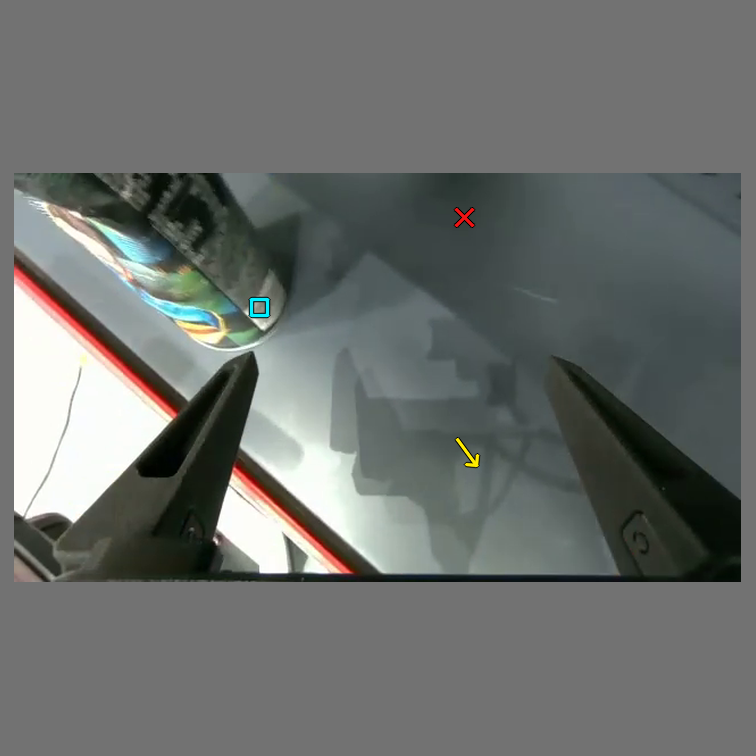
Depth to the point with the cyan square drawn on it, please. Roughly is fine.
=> about 20 cm
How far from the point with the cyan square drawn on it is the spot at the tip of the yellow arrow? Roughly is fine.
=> about 15 cm
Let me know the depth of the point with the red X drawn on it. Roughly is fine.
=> about 24 cm
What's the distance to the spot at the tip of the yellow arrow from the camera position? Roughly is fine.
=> about 22 cm
